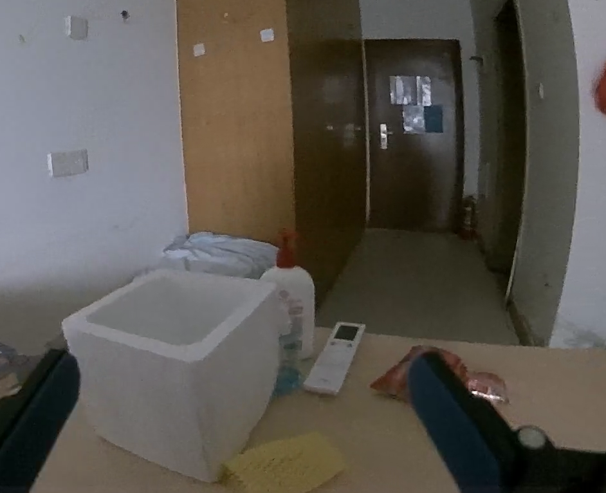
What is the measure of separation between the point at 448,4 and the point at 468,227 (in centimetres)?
232.1

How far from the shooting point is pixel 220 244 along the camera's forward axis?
1.865 meters

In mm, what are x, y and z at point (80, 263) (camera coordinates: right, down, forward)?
(-825, 67, 1307)

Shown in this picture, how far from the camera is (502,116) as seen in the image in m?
2.600

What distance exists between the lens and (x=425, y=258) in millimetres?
3321

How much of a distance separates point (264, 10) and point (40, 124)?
1.112 meters

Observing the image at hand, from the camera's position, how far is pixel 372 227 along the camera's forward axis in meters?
4.287

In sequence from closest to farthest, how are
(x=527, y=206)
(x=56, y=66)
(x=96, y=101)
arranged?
(x=56, y=66) < (x=96, y=101) < (x=527, y=206)

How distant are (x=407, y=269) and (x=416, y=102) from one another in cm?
182.0

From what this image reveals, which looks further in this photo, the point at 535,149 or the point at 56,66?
the point at 535,149

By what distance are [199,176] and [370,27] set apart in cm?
289.8

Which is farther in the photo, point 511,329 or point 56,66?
point 511,329

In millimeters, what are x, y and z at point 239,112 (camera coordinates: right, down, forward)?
(-286, -627, 1761)

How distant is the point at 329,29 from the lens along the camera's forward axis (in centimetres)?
233.4

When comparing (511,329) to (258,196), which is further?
(511,329)

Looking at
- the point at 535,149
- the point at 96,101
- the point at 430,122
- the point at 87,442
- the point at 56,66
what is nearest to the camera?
the point at 87,442

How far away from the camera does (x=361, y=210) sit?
3.851 metres

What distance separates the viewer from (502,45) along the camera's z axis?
2.367 metres

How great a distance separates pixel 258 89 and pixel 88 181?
868 mm

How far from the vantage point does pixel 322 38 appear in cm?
215.2

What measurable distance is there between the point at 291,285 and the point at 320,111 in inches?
71.75

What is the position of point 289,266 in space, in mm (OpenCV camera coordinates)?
(-19, 27, 543)

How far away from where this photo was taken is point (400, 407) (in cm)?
46.6
